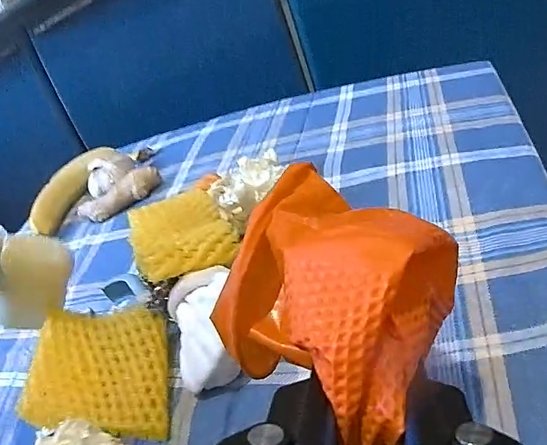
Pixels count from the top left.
[request] I need the actual distance from the spot at pixel column 505, row 39 to the spot at pixel column 536, row 207, not the on-screen one.
[reply] 0.550 m
[request] For this photo, is the spot at pixel column 100, row 102 or the spot at pixel column 491, row 150 closer to the camera?
[reply] The spot at pixel column 491, row 150
[request] Looking at this photo, is the spot at pixel column 214, row 81 farther from the camera than the spot at pixel column 73, row 187?
[reply] Yes
[request] How far off is the spot at pixel column 100, row 102 from the spot at pixel column 214, row 81?
[reply] 0.187 m
[request] Find the distance between the spot at pixel column 536, row 207 and the camera.
[reply] 0.240 m
[request] Could you estimate how far the spot at pixel column 183, row 159 is from the camera?
[reply] 0.461 m
[request] How far is the spot at pixel column 183, row 159 away from the spot at pixel column 73, row 187?
[reply] 0.144 m
